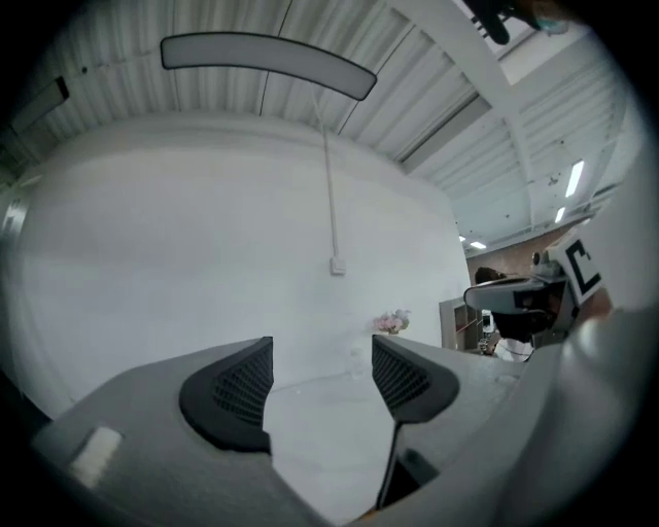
Estimate how far from the lens pixel (353, 376) is.
=> The depth at pixel (353, 376) is 67.1 centimeters.
Pixel (237, 152) — depth?
=> Pixel (237, 152) lies at roughly 78.6 centimeters from the camera.
Pixel (345, 328) — depth?
=> The estimated depth of pixel (345, 328) from the camera is 79.4 centimeters.
dist pixel (345, 328) to pixel (326, 306)?
=> The distance of pixel (345, 328) from pixel (326, 306) is about 16.4 centimeters.
Am I right that pixel (417, 317) is closer to the camera than pixel (326, 306), or not? (yes/no)
=> no
Find the depth of pixel (202, 282).
=> The depth at pixel (202, 282) is 57.6 centimeters.
